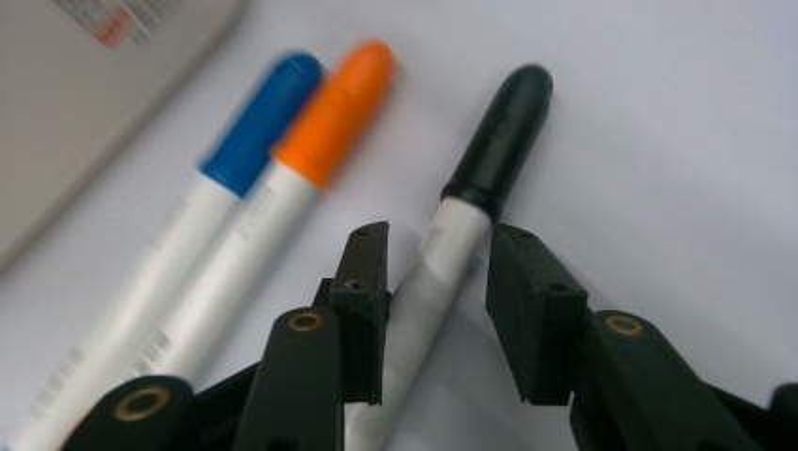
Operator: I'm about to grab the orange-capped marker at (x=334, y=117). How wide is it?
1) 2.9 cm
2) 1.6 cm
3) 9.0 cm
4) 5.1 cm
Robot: 2
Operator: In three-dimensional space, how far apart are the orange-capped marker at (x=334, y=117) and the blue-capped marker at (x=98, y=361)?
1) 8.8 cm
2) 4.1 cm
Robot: 1
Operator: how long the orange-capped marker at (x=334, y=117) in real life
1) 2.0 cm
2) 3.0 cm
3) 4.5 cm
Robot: 3
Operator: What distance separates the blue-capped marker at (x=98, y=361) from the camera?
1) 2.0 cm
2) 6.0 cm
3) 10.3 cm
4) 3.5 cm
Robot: 3
